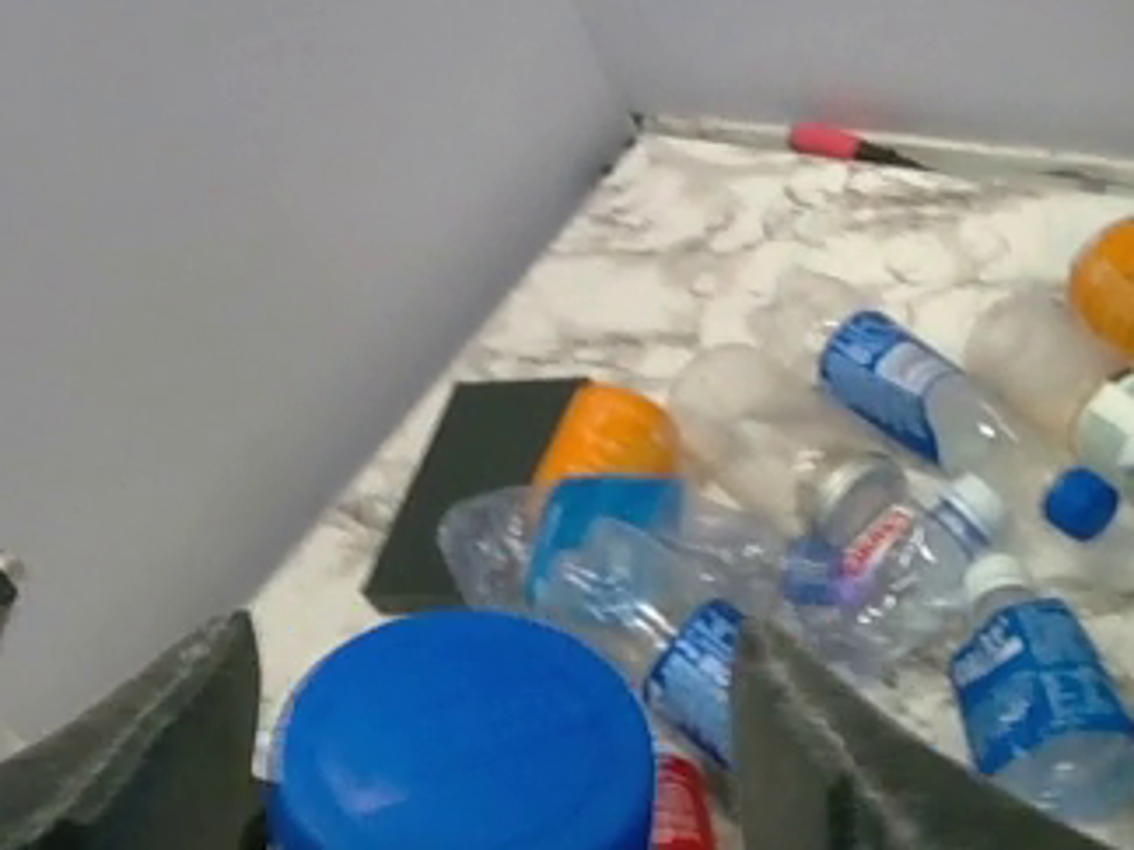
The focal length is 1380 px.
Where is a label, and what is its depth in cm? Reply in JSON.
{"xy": [876, 369], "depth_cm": 68.0}
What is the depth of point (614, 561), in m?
0.634
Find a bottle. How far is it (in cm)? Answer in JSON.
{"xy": [1132, 428], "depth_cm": 60.9}
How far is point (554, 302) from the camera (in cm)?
92.6
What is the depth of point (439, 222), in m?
0.954
